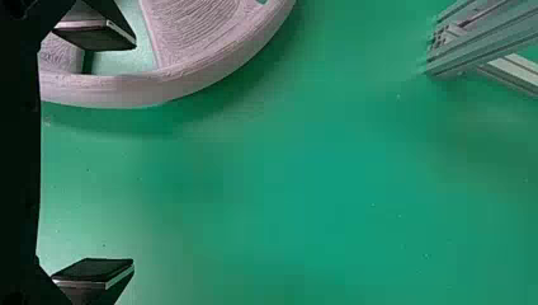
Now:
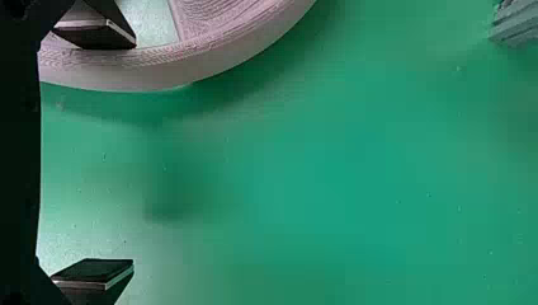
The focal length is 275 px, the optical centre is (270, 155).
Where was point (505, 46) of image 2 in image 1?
[437, 79]
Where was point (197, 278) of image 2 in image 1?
[167, 277]
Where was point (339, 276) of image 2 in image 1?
[295, 275]
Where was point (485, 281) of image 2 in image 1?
[421, 279]
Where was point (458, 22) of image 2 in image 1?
[399, 58]
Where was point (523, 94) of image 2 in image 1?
[452, 120]
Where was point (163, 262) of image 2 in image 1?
[137, 262]
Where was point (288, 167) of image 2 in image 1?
[251, 178]
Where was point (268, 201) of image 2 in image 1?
[233, 208]
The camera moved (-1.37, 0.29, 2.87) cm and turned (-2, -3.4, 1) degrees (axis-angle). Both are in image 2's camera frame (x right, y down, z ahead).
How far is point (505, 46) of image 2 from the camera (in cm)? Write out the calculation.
Match in image 1: (437, 79)
Lens distortion: small
Without the rotation = (437, 79) rotated by (2, 3.4, -1) degrees = (461, 62)
Shift in x = 461 - 505 = -44 px
Pixels from centre = 461 - 270 = 191 px
Depth = (focal length × move right - pixels from centre × move ahead) / shift = (275 × (-1.37) - 191 × 2.87) / (-44) = (-376.75 - 548.17) / (-44) = -924.92 / (-44) = 21.0 cm
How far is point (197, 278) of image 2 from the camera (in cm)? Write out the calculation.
Match in image 1: (167, 277)
Lens distortion: small
Without the rotation = (167, 277) rotated by (2, 3.4, -1) degrees = (189, 265)
Shift in y = 265 - 278 = -13 px
Pixels from centre = 265 - 155 = 110 px
Depth = (focal length × move down - pixels from centre × move ahead) / shift = (275 × 0.29 - 110 × 2.87) / (-13) = (79.75 - 315.7) / (-13) = -235.95 / (-13) = 18.1 cm
